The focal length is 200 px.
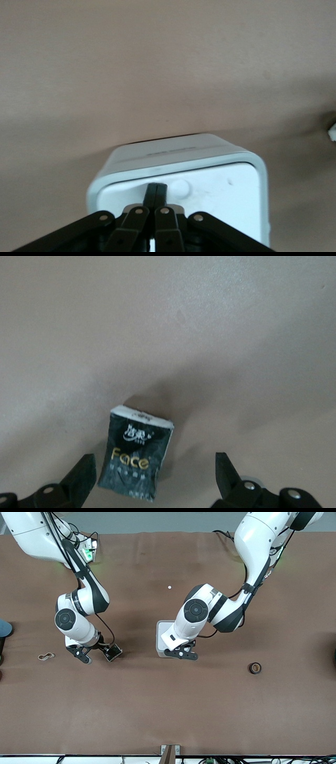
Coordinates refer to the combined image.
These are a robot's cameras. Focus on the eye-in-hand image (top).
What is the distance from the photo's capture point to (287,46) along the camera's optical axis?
10.80 inches

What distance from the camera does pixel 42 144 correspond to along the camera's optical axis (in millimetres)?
255

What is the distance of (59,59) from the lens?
241 millimetres

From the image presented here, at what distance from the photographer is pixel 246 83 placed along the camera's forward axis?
0.276 metres

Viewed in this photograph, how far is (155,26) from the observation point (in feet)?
0.815

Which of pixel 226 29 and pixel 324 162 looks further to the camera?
pixel 324 162

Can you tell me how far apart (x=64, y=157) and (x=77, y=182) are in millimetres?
38

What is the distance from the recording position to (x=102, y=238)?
4.21 inches

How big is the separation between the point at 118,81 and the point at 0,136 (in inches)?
6.24

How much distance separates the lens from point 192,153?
7.30 inches

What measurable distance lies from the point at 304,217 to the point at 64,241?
36.4 centimetres

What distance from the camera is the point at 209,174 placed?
0.544 ft

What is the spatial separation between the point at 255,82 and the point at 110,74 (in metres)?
0.192

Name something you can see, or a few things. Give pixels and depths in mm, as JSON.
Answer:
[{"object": "white bin", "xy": [236, 193], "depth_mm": 170}]

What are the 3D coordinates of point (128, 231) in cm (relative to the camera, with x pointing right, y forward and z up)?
(-1.9, 9.3, -4.7)

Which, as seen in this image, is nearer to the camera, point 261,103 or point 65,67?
point 65,67

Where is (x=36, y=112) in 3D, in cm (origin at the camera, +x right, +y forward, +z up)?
(-16.3, 24.8, 2.0)

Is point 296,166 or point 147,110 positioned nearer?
point 147,110
